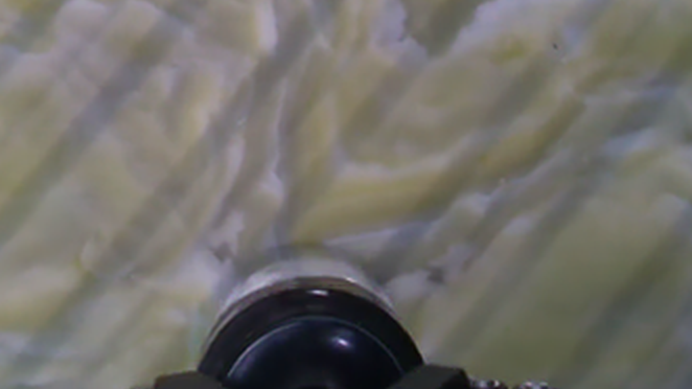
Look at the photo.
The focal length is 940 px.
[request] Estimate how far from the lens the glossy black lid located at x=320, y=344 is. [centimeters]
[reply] About 21.7 cm from the camera.
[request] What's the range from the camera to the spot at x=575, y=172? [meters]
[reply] Estimated at 0.360 m.
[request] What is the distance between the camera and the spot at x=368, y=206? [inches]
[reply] Approximately 14.0 in.
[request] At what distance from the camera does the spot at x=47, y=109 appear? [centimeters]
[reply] The depth is 34.5 cm.
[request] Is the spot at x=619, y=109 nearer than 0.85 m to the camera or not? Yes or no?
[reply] yes
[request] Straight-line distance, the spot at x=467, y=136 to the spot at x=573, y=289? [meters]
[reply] About 0.071 m.
